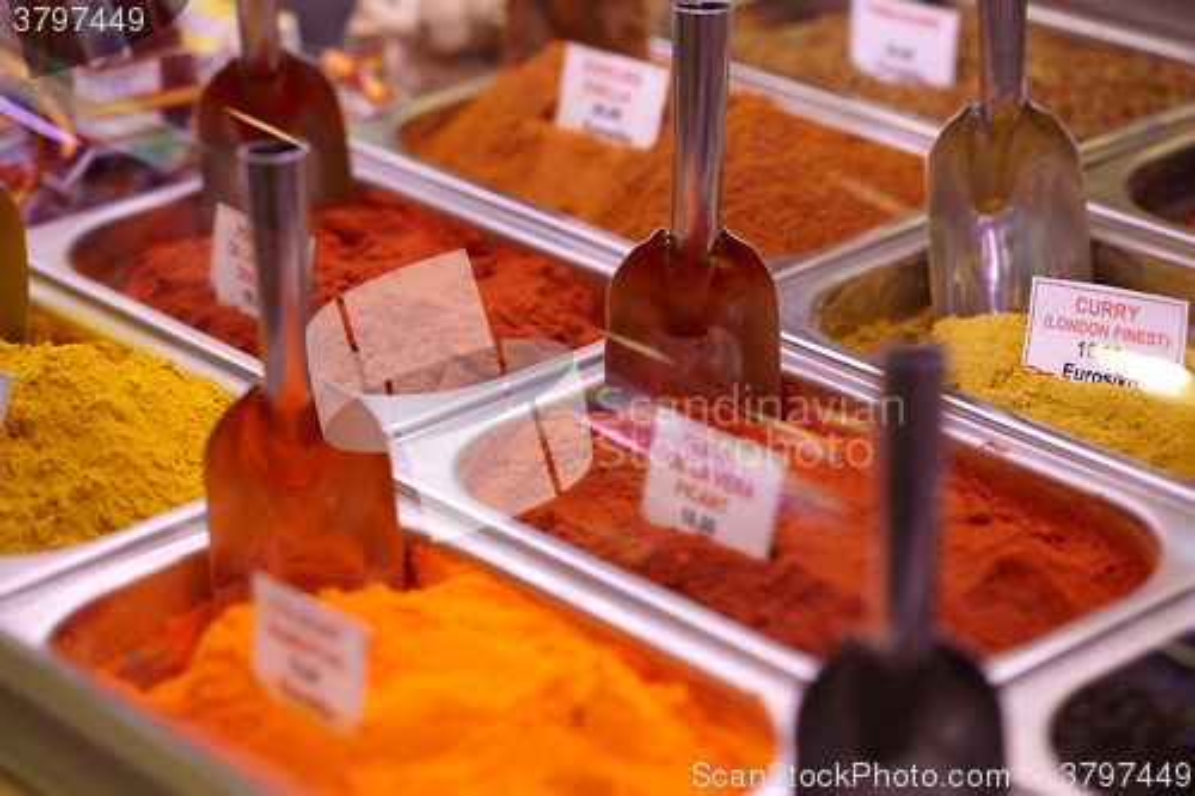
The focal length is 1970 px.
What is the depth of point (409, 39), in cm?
148.5
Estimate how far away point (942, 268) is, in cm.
104.2
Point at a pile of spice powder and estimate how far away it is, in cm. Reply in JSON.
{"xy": [830, 536], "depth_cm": 75.4}
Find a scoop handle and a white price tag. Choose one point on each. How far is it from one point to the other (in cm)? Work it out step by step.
Scoop handle: pixel (911, 500), depth: about 57.4 cm
White price tag: pixel (309, 653), depth: about 67.6 cm
Gap across the image: about 19.9 cm
Depth gap = 67.6 - 57.4 = 10.2 cm
Total distance = sqrt(gap across the image^2 + depth gap^2) = sqrt(19.9^2 + 10.2^2) = 22.4 cm
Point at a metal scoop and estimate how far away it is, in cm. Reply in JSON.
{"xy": [280, 429], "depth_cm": 74.5}
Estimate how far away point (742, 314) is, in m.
0.87
